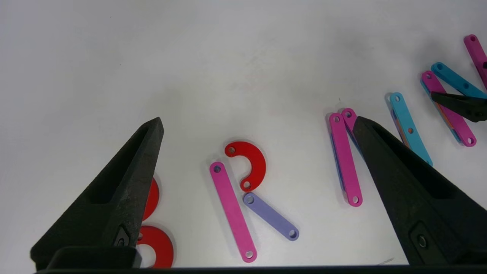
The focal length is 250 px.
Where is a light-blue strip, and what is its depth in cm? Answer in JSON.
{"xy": [409, 127], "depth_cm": 35.4}
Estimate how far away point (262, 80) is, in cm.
35.4
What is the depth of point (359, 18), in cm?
38.8
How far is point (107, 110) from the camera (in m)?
0.326
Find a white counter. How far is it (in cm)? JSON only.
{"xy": [190, 57], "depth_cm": 34.9}
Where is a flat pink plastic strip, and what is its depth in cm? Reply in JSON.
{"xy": [233, 211], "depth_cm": 31.0}
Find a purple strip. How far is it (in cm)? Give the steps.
Location: (271, 215)
Edges: (244, 194), (297, 237)
Size in pixels = √((297 − 244)² + (237 − 194)²) = 68 px
Physical size ≈ 9.0 cm
Depth = focal length × physical size / size in pixels = 250 × 9.0 / 68 = 33.1 cm
